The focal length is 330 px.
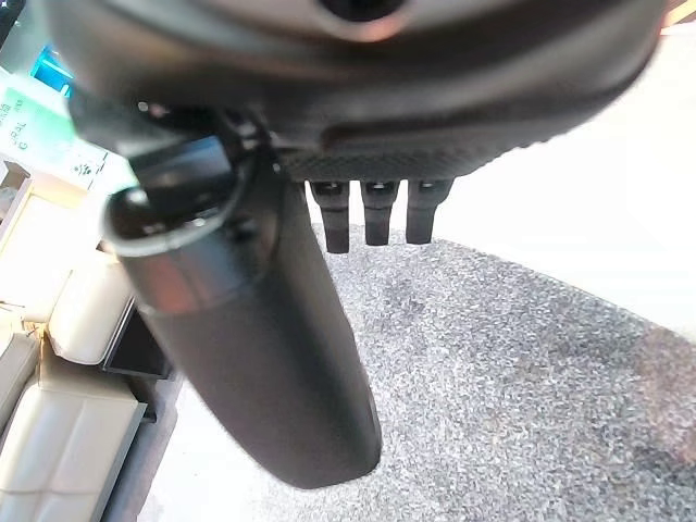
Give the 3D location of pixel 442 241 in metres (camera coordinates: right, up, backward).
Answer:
(0.145, 0.047, -0.502)

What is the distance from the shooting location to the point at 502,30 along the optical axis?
0.044 m

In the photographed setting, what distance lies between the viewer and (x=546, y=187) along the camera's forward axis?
0.430 meters

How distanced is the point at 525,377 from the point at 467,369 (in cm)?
6.6

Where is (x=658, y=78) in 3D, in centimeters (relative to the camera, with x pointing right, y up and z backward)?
(37.2, 23.2, -38.7)

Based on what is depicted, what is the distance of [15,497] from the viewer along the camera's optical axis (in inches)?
29.54

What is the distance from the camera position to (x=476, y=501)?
13.82 inches

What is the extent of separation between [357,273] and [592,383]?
1.230ft

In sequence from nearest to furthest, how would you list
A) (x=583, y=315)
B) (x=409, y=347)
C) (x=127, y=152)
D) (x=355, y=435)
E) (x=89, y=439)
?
(x=127, y=152) < (x=355, y=435) < (x=583, y=315) < (x=409, y=347) < (x=89, y=439)

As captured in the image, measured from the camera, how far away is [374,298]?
0.555 meters

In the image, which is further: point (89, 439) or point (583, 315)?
point (89, 439)

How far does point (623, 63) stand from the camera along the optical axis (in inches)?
1.93

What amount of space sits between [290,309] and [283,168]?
0.028 m

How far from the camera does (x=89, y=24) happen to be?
0.130ft

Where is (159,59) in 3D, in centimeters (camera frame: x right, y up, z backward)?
(-2.4, 2.8, -4.3)

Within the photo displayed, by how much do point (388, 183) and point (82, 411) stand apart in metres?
1.075

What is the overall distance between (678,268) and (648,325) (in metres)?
0.067

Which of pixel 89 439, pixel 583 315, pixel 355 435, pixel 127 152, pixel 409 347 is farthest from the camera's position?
pixel 89 439

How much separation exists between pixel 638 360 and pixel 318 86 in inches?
15.32

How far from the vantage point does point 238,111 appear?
0.051 metres

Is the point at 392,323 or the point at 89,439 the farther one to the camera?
the point at 89,439

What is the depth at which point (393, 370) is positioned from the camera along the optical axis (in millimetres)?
479

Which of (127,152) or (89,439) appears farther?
(89,439)
